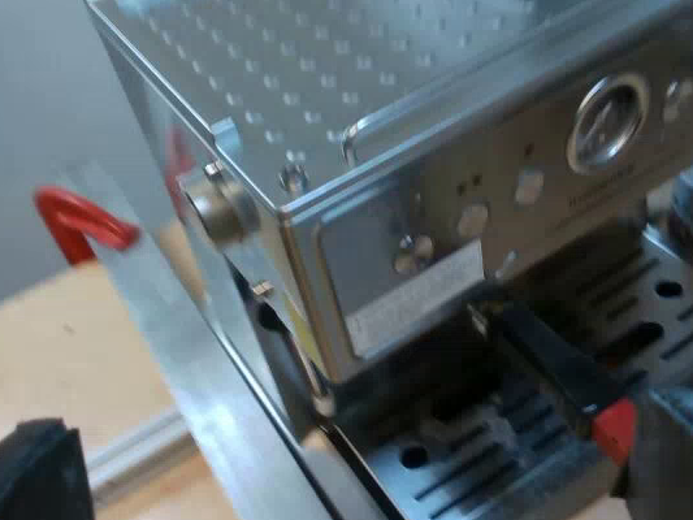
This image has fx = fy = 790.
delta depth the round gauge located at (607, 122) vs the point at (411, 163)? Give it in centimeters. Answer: Just about 4.8 centimetres.
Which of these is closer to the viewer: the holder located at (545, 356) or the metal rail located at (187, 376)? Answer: The holder is closer.
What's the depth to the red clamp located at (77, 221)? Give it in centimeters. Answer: Close to 71.6 centimetres.
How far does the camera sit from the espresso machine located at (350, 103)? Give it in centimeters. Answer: 32.6 centimetres or so.
